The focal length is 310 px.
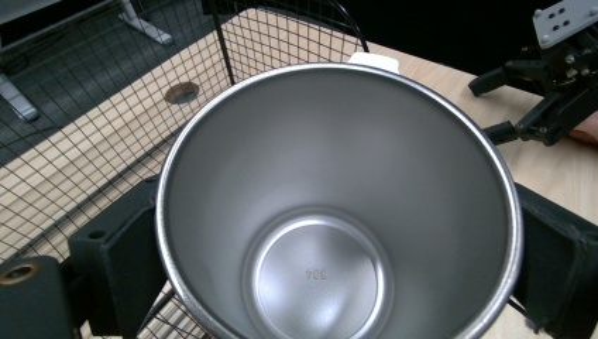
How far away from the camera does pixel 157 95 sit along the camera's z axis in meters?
0.44

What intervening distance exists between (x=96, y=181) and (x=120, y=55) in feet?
5.30

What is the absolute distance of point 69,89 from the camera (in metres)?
1.47

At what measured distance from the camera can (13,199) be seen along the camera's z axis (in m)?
0.34

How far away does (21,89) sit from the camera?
1.49 meters

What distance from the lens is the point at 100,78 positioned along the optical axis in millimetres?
1524

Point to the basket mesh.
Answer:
(90, 119)

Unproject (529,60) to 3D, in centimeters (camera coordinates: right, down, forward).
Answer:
(26.6, -12.7, 35.0)

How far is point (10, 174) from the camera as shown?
1.196 feet

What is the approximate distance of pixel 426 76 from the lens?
43.3 cm

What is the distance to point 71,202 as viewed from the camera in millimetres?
333

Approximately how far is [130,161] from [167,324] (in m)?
0.21

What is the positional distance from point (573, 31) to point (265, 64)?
36.4 cm

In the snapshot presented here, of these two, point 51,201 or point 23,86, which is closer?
point 51,201

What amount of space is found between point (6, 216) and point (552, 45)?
57.5 cm

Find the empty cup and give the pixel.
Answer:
(318, 161)

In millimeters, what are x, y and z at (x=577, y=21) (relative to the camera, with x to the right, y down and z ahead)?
(242, -129, 266)

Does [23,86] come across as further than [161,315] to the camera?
Yes

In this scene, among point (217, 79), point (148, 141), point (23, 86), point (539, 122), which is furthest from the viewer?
point (23, 86)
